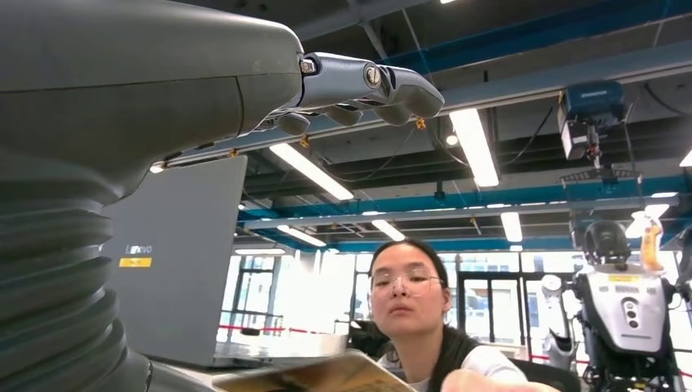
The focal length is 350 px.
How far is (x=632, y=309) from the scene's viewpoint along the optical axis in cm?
143.5

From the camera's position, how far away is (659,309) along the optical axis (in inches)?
55.32

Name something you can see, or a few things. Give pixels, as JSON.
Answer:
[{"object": "card", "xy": [322, 376]}]

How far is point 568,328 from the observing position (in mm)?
1555
